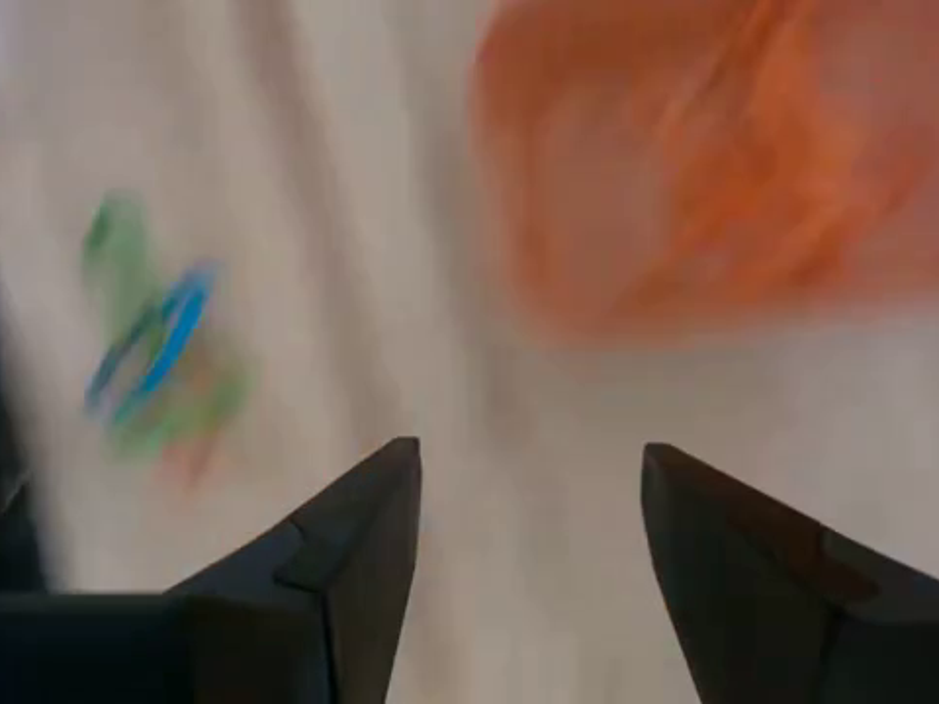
Operator: In the end effector's frame, what displacement reaches the orange basket at pixel (763, 157)?
Robot: Right 81 mm, up 44 mm, forward 118 mm
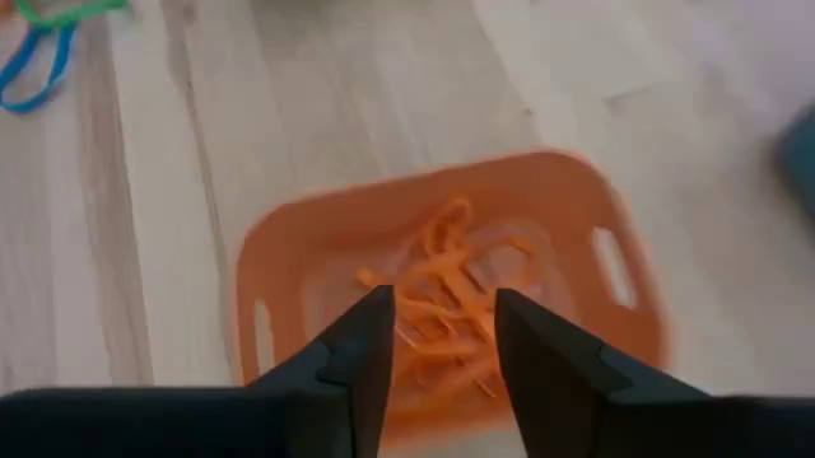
Operator: In the end effector's frame, what displacement reaches the orange basket at pixel (541, 197)?
Robot: Right 51 mm, up 3 mm, forward 90 mm
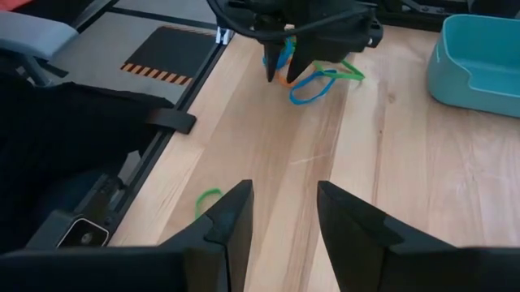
Operator: In the end effector's frame, what displacement reaches the turquoise basket at pixel (481, 52)?
Robot: Right 272 mm, up 53 mm, forward 263 mm
